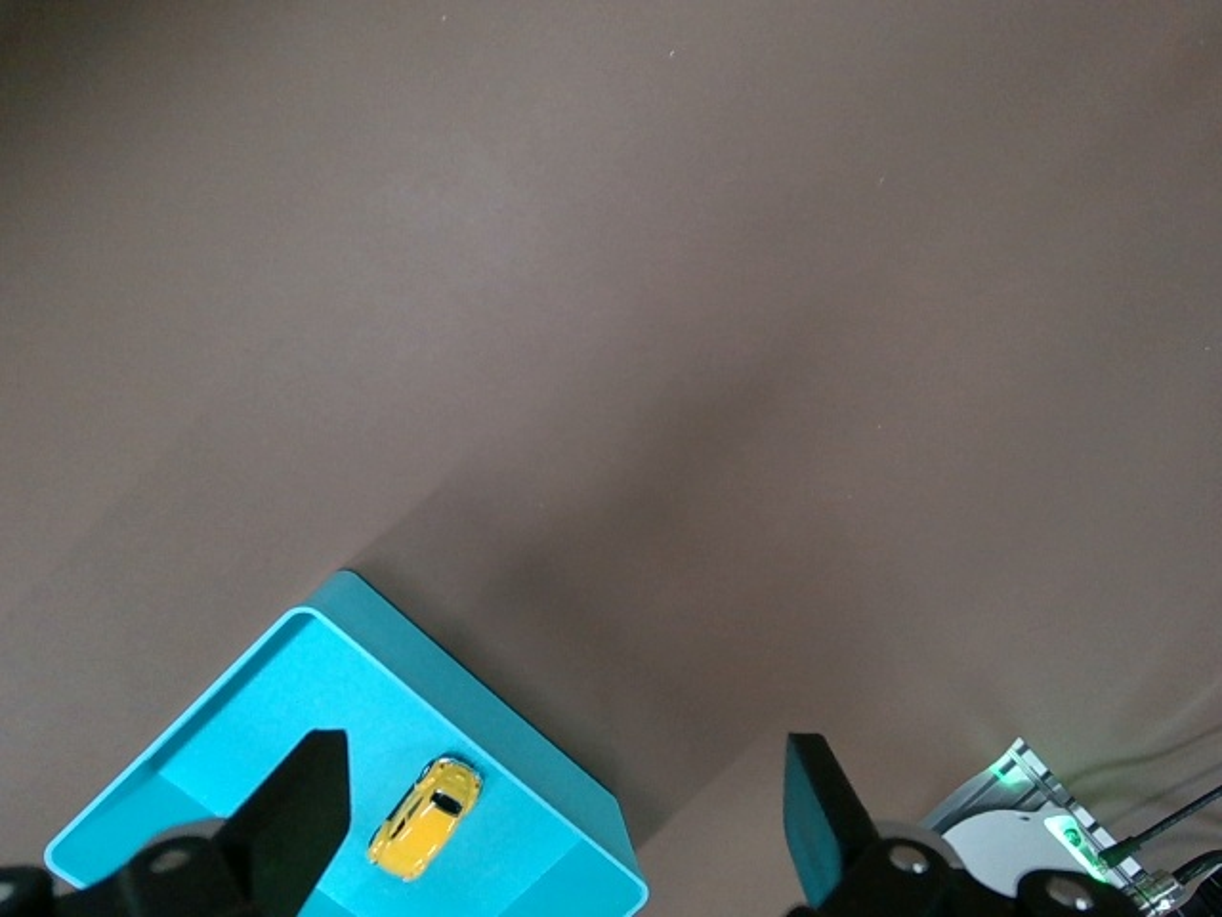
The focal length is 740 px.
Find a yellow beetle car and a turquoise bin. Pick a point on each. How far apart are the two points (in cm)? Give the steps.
Yellow beetle car: pixel (422, 822), depth ~ 56.6 cm
Turquoise bin: pixel (541, 849), depth ~ 61.6 cm
Offset in the image plane ~ 9.8 cm
Depth offset = 61.6 - 56.6 = 5.0 cm
Total distance = sqrt(offset in the image plane**2 + depth offset**2) = sqrt(9.8**2 + 5.0**2) = 11.0 cm
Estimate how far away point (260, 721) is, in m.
0.566
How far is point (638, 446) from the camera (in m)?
0.556
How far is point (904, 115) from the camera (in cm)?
52.9
